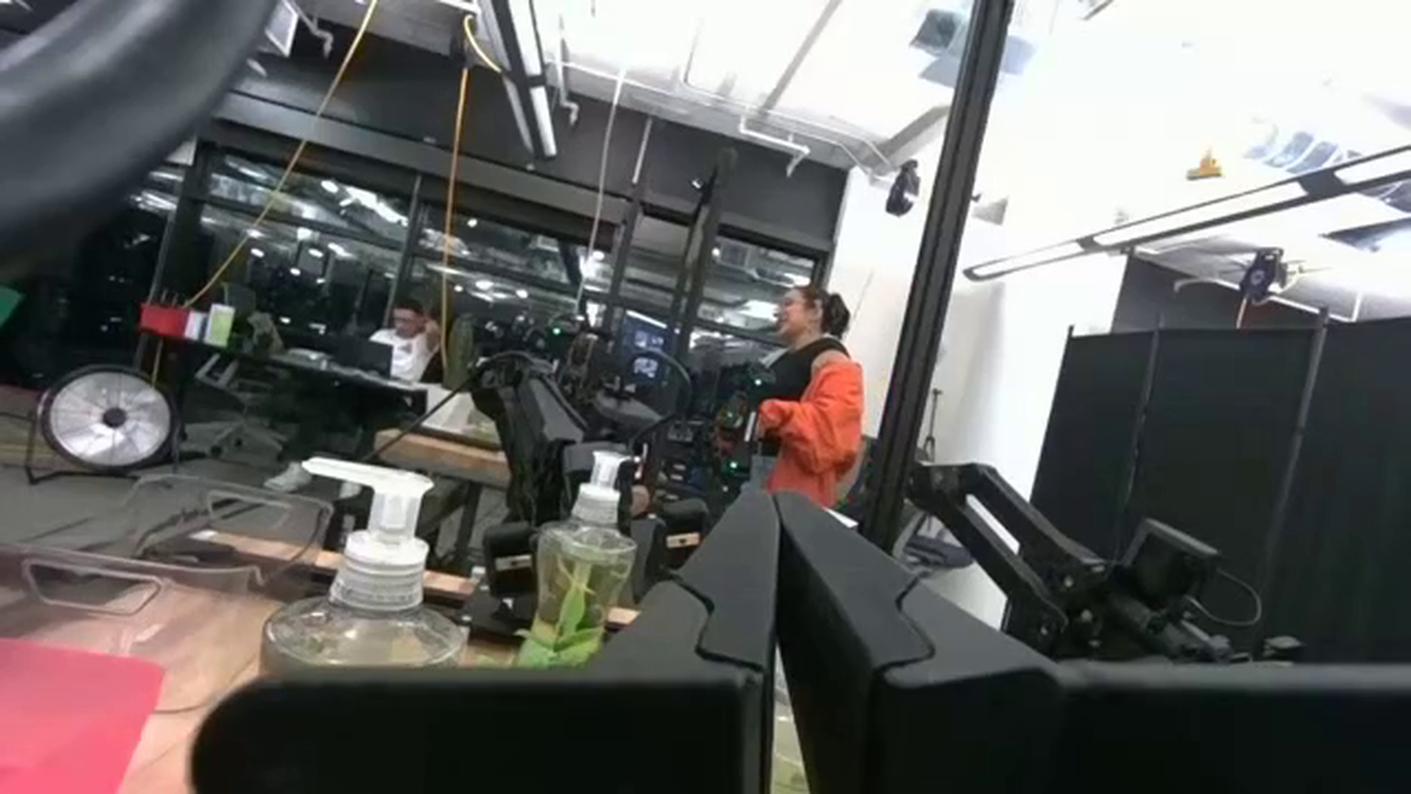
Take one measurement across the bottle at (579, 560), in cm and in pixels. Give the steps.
True span ≈ 6.0 cm
Opposite edges: (536, 553), (629, 569)
Span in pixels = √((629 − 536)² + (569 − 553)²) = 94 px
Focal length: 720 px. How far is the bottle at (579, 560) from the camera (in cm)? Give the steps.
Distance from the camera = focal length × true span ÷ span in pixels = 720 × 6.0 ÷ 94 = 46.0 cm
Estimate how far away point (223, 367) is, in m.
3.97
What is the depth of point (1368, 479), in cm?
184.8
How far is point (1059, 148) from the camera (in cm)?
328.6
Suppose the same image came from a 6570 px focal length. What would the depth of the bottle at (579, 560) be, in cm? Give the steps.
Distance from the camera = focal length × true span ÷ span in pixels = 6570 × 6.0 ÷ 94 = 419.4 cm
